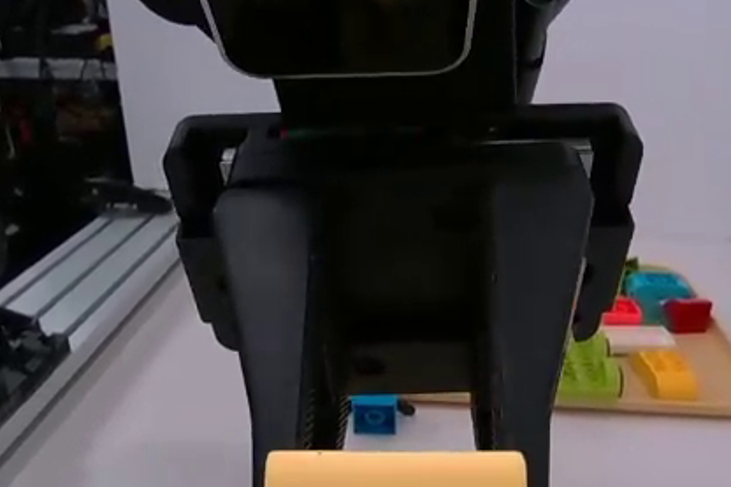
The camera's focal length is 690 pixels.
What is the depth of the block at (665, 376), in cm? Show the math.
Actual span: about 4.1 cm
Endpoints: (640, 376), (694, 376)
Span in pixels = 694 - 640 = 54 px
Distance from the camera = focal length * actual span / span in pixels = 690 * 4.1 / 54 = 52.4 cm
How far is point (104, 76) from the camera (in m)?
1.564
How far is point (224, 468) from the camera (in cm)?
47.1
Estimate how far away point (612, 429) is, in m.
0.511
